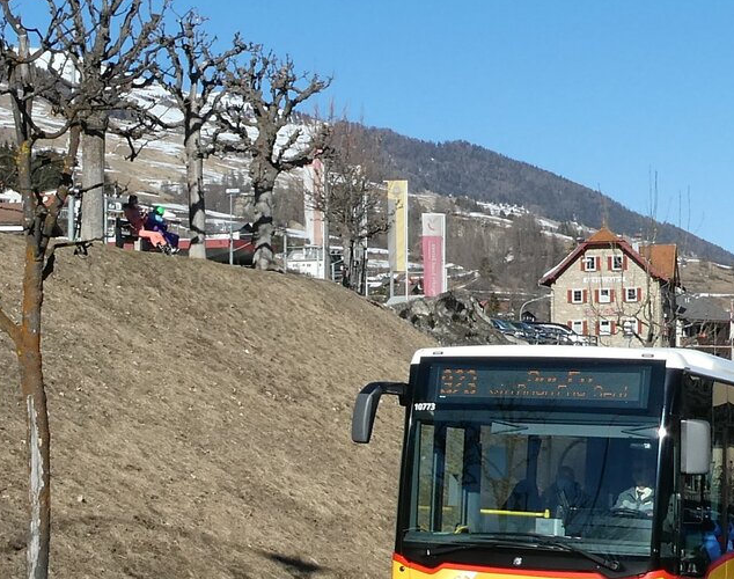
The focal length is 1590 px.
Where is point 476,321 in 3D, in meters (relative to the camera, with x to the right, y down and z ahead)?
(3.67, 1.07, 53.05)

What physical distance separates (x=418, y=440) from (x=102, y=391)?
12318 millimetres

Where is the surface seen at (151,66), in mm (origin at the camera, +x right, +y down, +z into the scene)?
(-1889, -1951, 13998)

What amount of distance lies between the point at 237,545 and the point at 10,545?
448cm

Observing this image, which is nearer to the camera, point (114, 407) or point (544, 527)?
point (544, 527)

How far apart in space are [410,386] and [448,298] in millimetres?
37739

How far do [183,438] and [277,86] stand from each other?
1947 centimetres

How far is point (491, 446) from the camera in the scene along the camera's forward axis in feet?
45.5

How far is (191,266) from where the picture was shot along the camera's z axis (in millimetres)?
35552

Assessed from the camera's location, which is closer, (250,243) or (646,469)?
(646,469)

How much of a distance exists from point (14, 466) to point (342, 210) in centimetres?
4562

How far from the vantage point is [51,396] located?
80.3ft

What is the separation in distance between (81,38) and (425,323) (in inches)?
1390

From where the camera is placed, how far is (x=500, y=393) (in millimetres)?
14009

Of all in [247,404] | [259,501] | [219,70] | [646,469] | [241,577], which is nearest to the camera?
[646,469]

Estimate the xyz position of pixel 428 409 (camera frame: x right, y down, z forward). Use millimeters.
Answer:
(559, 1081, 14272)

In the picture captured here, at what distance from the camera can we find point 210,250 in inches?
1858

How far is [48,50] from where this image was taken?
13867mm

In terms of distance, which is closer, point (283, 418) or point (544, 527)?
point (544, 527)

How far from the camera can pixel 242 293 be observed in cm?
3597

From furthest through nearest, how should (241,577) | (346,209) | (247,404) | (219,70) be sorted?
1. (346,209)
2. (219,70)
3. (247,404)
4. (241,577)

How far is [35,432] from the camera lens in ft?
42.6

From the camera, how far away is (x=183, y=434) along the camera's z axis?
25.7m
